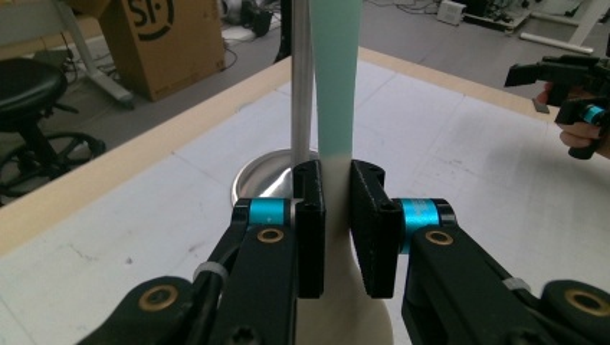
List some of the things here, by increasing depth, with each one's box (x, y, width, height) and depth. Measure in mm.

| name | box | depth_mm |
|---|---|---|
| metal stand | [232, 0, 85, 204] | 357 |
| black stool | [0, 59, 105, 147] | 850 |
| cardboard box | [68, 0, 156, 101] | 1540 |
| metal stand | [519, 0, 91, 55] | 2397 |

